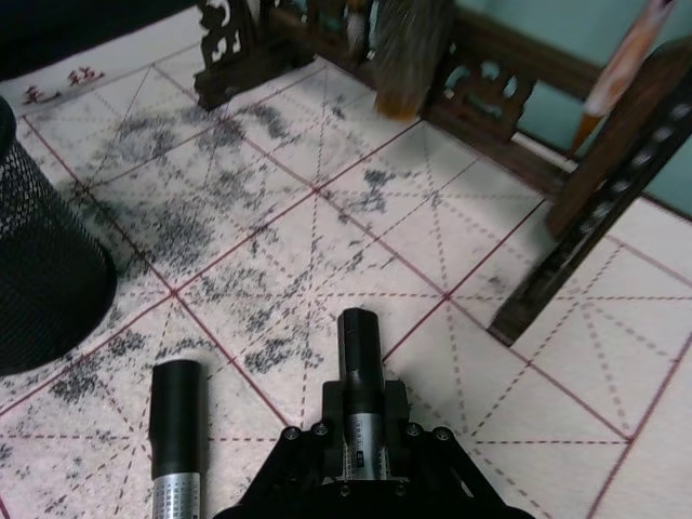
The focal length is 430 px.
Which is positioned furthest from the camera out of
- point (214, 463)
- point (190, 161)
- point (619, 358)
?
point (190, 161)

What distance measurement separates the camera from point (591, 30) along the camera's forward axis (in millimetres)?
236

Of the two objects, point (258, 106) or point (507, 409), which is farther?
point (258, 106)

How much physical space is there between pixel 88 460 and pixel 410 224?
190 millimetres

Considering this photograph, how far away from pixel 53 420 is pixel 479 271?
0.697 ft

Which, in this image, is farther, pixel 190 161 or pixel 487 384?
pixel 190 161

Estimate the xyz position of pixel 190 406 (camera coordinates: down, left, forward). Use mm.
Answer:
(59, 64, 173)

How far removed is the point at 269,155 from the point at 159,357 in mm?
142

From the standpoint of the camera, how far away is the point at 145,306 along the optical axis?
21.4 cm

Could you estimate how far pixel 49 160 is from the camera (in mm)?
271

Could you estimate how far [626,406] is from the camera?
0.189 metres

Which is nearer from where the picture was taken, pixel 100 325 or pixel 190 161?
pixel 100 325

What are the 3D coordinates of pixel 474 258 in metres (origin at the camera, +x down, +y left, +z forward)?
(-0.001, -0.069, 0.231)

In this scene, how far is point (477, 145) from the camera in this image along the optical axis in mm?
204

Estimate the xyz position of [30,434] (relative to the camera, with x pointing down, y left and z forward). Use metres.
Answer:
(0.074, 0.135, 0.179)

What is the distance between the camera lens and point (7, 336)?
174 millimetres

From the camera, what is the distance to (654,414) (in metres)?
0.186

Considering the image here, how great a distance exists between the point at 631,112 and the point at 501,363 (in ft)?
0.382

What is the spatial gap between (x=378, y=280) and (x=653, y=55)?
0.142 m

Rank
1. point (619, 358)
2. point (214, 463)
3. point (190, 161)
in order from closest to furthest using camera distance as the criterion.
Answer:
point (214, 463)
point (619, 358)
point (190, 161)

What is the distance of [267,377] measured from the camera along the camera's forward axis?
0.639 ft

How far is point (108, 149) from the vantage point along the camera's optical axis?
0.911 feet

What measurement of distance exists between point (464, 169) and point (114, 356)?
0.223 m
